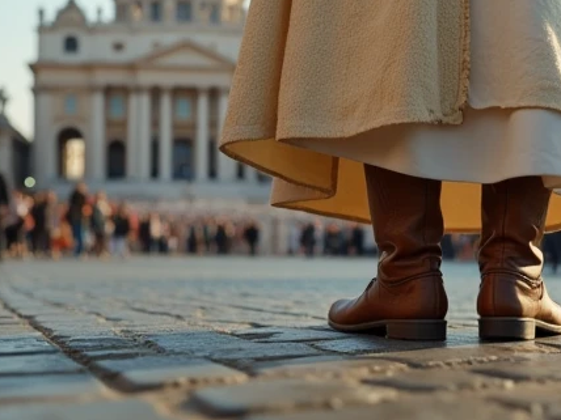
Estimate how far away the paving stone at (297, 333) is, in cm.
379.7
